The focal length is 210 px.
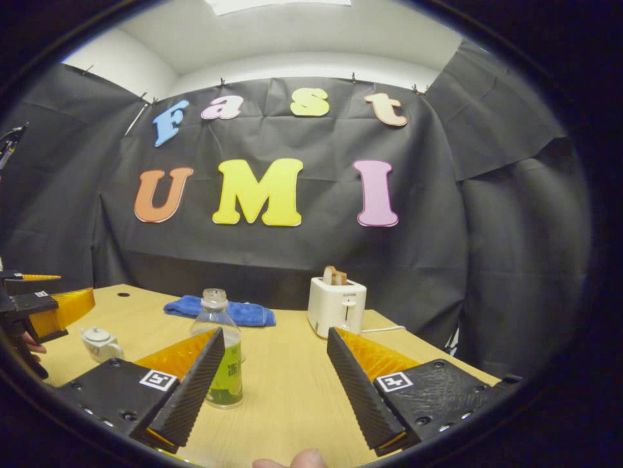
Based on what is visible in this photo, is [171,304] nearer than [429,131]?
Yes

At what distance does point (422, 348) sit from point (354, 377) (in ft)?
1.552

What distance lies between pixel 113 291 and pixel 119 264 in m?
0.277

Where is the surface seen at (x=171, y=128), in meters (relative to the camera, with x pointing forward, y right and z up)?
(0.850, -0.785, 0.726)

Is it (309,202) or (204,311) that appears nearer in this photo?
(204,311)

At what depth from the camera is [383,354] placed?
0.097 m

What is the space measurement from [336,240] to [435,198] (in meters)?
0.492

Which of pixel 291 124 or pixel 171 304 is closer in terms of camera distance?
pixel 171 304

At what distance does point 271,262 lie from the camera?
0.737m

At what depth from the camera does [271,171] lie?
796 millimetres

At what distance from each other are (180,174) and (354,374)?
1031mm

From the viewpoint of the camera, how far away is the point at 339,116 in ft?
2.792

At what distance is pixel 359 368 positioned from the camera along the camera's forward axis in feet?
0.279

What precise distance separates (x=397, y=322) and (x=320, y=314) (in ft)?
1.391

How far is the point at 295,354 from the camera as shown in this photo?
39.2 cm

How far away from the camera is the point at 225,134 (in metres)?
0.827

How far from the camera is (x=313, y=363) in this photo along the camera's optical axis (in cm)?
35.3

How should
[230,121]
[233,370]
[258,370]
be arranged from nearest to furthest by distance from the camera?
[233,370]
[258,370]
[230,121]

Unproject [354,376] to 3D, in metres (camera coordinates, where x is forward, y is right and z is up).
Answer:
(0.081, 0.026, -0.082)

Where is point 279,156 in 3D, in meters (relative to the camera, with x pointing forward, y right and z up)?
(0.811, -0.126, 0.370)

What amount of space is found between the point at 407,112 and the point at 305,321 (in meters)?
1.218

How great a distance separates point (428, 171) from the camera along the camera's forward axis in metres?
0.780

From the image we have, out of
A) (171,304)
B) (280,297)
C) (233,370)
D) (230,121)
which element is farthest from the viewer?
(230,121)
